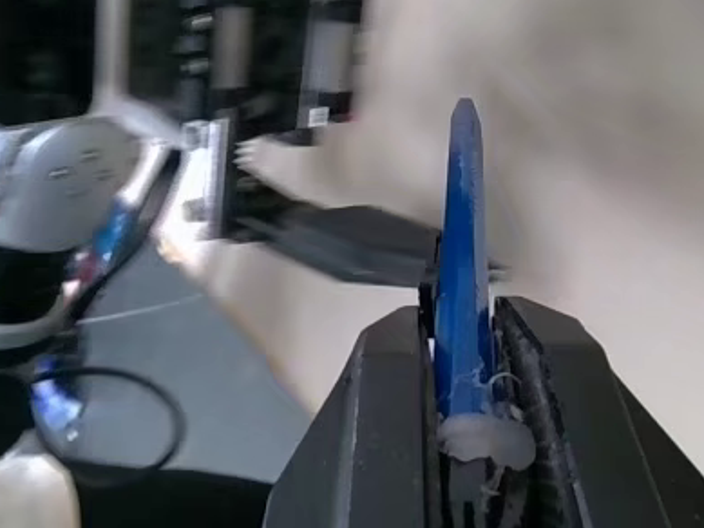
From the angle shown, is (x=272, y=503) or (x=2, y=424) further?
(x=2, y=424)

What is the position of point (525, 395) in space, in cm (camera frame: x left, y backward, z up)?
(-1.8, -7.4, -1.4)

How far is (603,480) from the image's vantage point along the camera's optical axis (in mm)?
60

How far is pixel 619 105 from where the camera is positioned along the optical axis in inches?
5.95

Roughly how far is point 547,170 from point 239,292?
0.161m

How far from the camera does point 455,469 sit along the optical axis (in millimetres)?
66

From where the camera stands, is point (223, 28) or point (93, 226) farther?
point (93, 226)

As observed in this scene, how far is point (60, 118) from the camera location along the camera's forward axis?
165mm

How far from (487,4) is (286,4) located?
0.056m

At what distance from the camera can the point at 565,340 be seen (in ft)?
0.249

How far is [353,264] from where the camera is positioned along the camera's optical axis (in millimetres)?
170

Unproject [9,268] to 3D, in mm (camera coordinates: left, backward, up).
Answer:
(130, -288, -2)

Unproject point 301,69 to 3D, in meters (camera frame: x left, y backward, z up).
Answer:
(0.013, -0.188, 0.051)

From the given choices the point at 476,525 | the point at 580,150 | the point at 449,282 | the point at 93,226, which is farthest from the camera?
the point at 93,226

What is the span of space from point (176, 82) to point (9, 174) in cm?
10.8

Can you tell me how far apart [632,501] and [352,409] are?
2.7 cm

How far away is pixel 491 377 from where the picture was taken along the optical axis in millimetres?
76

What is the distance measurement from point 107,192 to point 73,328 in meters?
0.083

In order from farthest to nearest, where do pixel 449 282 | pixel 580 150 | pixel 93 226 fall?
1. pixel 93 226
2. pixel 580 150
3. pixel 449 282

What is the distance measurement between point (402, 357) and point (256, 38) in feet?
0.420

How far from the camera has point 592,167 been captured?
0.156 metres

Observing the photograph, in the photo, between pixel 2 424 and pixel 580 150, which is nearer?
pixel 580 150

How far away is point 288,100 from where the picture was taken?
190 millimetres
